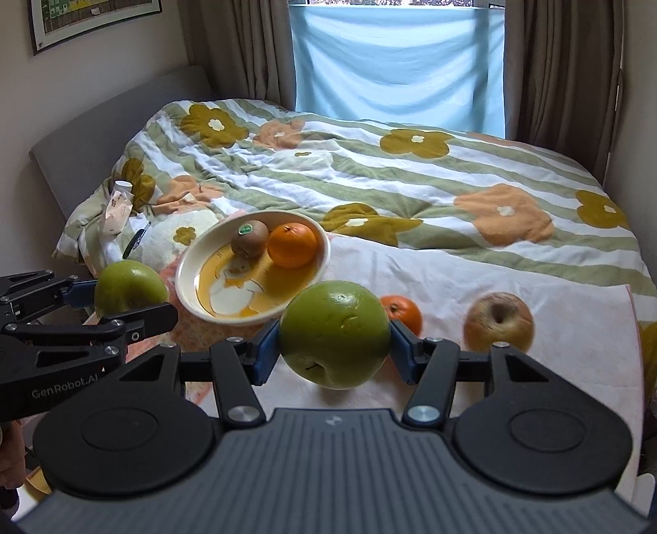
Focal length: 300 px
[INFO] closest to lens, the spot at pixel [388, 104] or the yellow-brown apple seen at [497, 322]: yellow-brown apple seen at [497, 322]
[INFO] farther target (the flowered quilt seen at [411, 164], the bowl seen at [189, 262]): flowered quilt
[INFO] distance the flowered quilt seen at [411, 164] to the bowl seen at [189, 262] (cm): 78
[INFO] additional distance the spot at pixel [273, 87] beyond the spot at pixel [167, 86] (cm): 26
[INFO] viewer distance to the spot at pixel [223, 21] (cm): 122
[INFO] distance from camera to the spot at pixel [449, 69] (cm): 122
[INFO] depth of the spot at pixel [281, 195] (cm): 92
